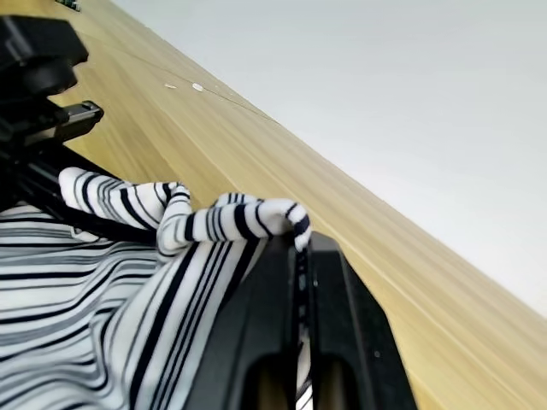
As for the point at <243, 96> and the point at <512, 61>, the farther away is the point at <243, 96>.
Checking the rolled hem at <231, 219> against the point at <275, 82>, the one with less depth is the rolled hem at <231, 219>.
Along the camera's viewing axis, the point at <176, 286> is 104 millimetres out.
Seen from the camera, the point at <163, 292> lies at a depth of 107 millimetres.
